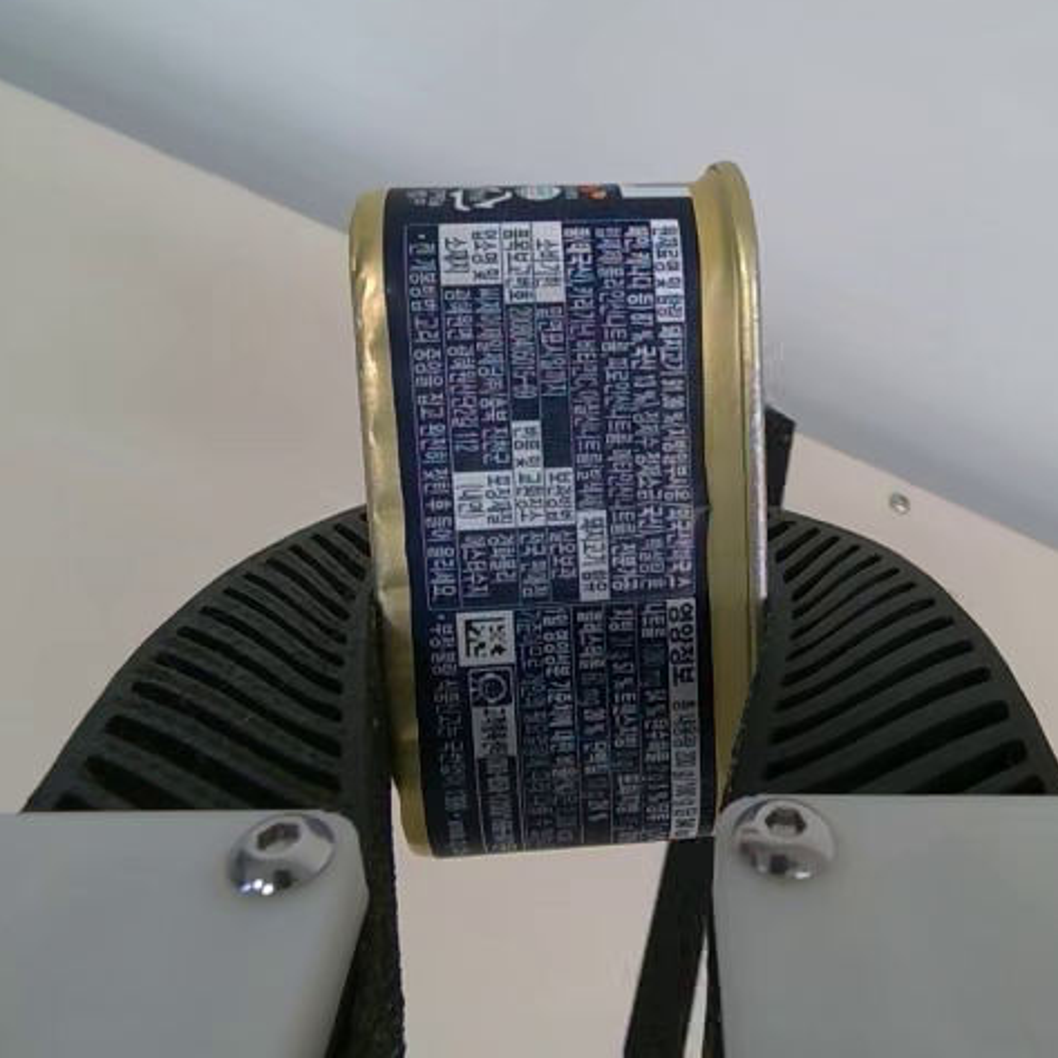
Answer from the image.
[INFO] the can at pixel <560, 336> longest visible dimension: 3 in
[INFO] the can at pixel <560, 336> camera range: 4 in
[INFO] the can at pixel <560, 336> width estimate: 2 in
